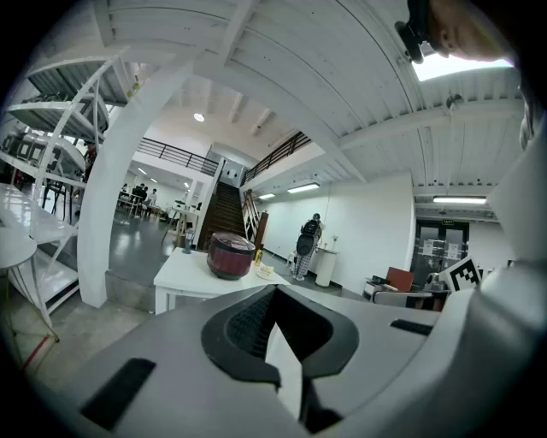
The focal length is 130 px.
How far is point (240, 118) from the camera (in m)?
6.030
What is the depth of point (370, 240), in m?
2.213
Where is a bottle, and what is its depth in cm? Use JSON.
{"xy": [259, 251], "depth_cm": 114.4}
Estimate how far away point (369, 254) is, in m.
2.161
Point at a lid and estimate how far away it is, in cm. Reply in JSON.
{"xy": [232, 242], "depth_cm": 66.4}
